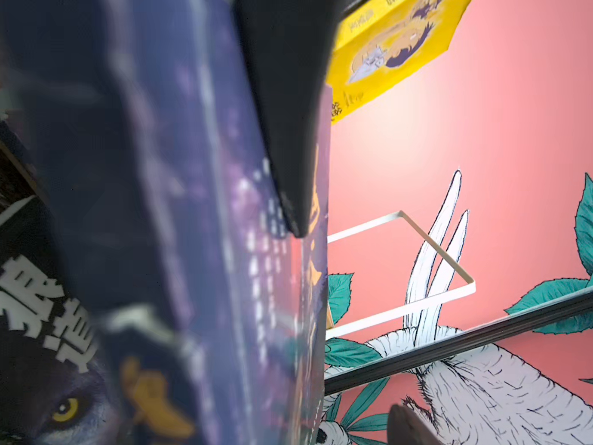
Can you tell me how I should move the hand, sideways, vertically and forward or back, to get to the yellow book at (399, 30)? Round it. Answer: Right 4 inches, up 5 inches, forward 9 inches
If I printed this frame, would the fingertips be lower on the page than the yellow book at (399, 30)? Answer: Yes
